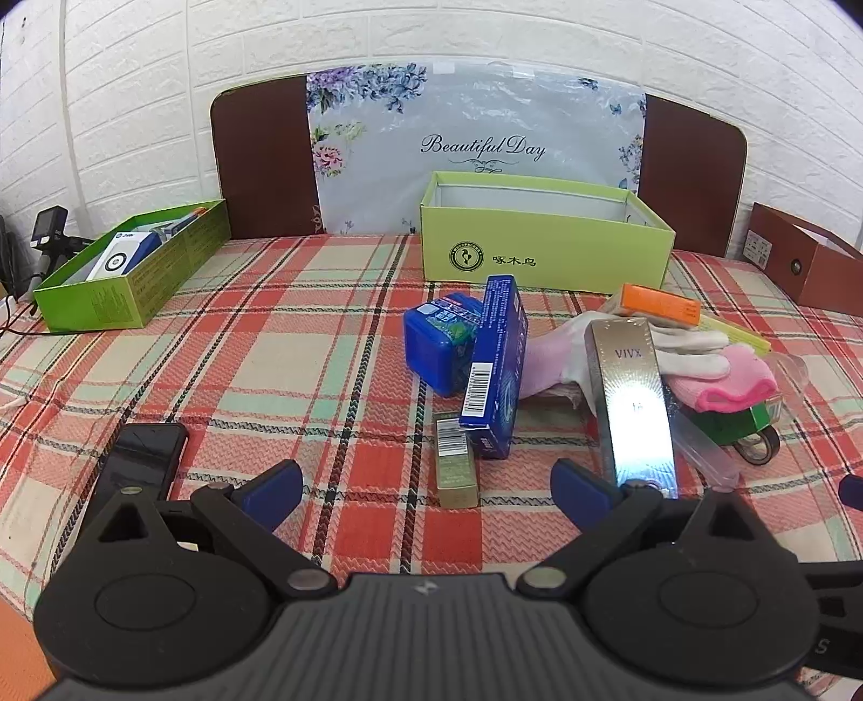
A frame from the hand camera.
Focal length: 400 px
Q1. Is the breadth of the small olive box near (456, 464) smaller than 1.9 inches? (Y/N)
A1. Y

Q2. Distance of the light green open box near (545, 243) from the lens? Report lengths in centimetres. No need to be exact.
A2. ~39 centimetres

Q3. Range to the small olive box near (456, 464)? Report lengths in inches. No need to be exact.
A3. ~9 inches

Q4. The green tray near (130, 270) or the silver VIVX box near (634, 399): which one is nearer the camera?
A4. The silver VIVX box

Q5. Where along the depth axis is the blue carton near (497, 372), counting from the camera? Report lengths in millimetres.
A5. ~230 millimetres

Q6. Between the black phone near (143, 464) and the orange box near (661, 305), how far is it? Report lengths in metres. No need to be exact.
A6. ~0.40 metres

